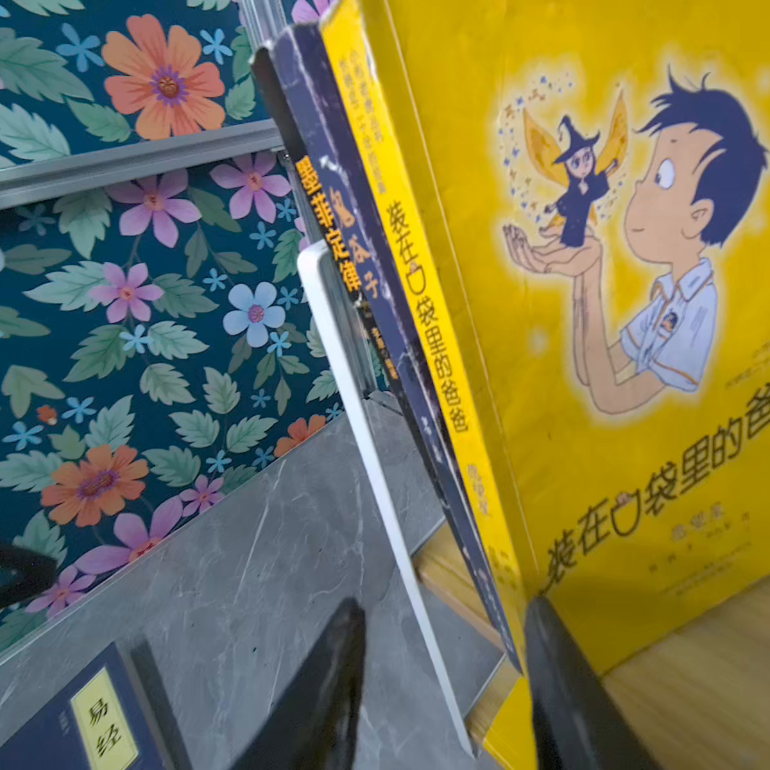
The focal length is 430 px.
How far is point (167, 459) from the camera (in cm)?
58.7
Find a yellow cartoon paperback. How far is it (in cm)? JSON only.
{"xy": [606, 162], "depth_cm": 12.1}
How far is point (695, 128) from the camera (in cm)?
12.7
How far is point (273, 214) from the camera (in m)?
0.603
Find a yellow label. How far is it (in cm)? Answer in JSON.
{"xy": [105, 731], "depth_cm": 36.0}
